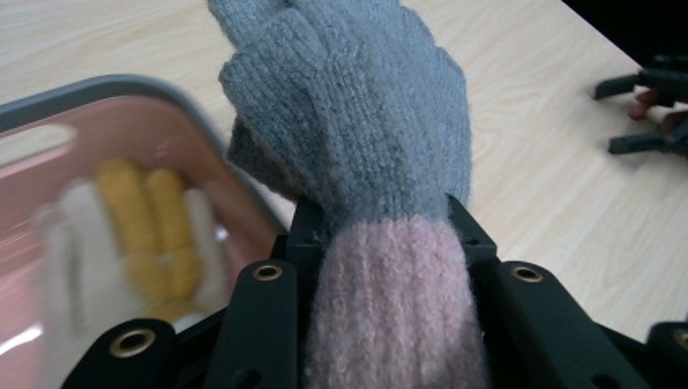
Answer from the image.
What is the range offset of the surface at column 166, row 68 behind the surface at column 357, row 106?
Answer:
20.5 centimetres
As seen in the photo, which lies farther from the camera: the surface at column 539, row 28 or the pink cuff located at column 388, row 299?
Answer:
the surface at column 539, row 28
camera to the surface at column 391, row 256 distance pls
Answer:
7.1 centimetres
